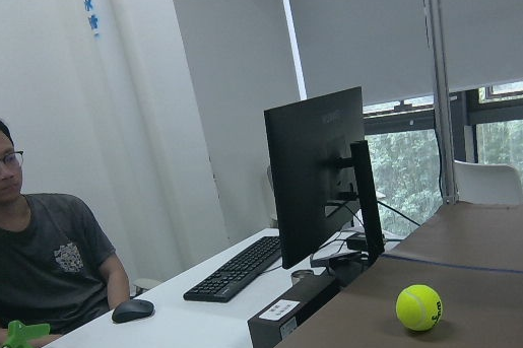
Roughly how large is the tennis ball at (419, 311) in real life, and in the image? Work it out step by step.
Real span ≈ 6.7 cm
Edges: (419, 284), (419, 330)
Span in pixels = 330 - 284 = 46 px
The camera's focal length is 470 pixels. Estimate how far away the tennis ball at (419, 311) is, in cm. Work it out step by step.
Depth = focal length * real span / span in pixels = 470 * 6.7 / 46 = 68.5 cm
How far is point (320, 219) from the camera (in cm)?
106.0
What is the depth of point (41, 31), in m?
2.177
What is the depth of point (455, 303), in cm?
76.9
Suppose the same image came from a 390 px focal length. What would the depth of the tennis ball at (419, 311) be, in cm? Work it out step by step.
Depth = focal length * real span / span in pixels = 390 * 6.7 / 46 = 56.8 cm
